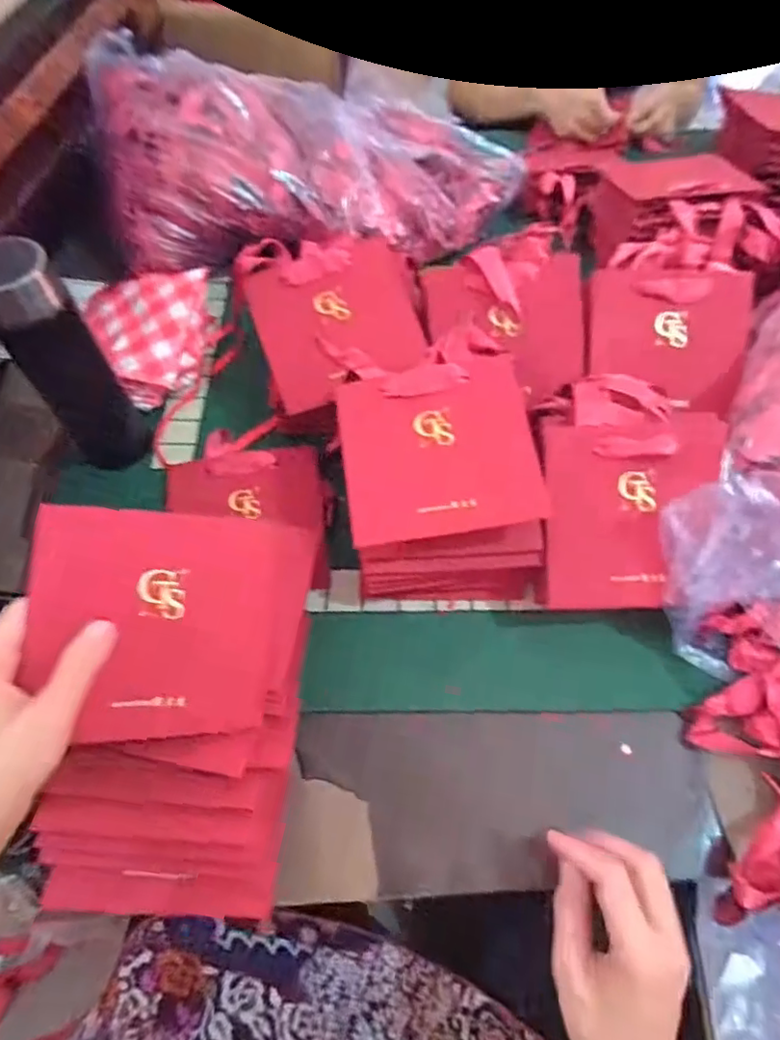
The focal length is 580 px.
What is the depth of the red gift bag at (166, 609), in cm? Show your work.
Edge pixels: (26, 611), (305, 611)
Real size ≈ 17.6 cm
Size in the image = 305 - 26 = 279 px
Distance from the camera = focal length × real size / size in the image = 580 × 17.6 / 279 = 36.6 cm
